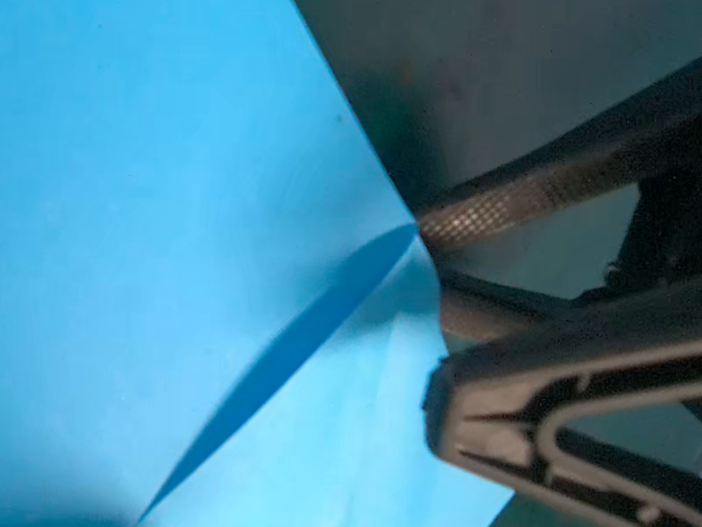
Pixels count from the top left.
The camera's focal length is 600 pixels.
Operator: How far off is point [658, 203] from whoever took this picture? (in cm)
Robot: The camera is 14.0 centimetres from point [658, 203].
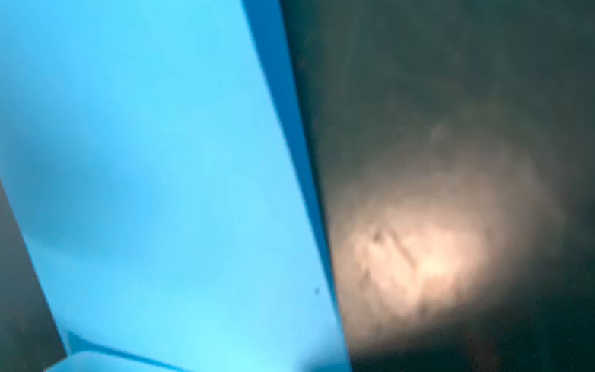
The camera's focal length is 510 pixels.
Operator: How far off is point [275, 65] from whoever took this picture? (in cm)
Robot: The camera is 8.0 centimetres from point [275, 65].
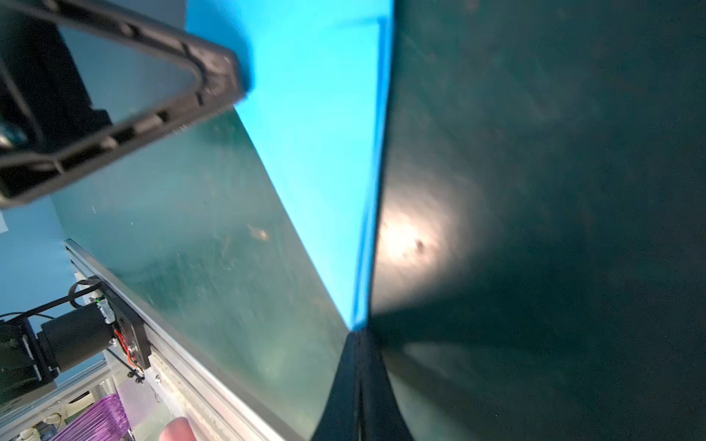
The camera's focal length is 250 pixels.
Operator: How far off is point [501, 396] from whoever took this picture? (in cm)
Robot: The camera is 7.4 centimetres from point [501, 396].
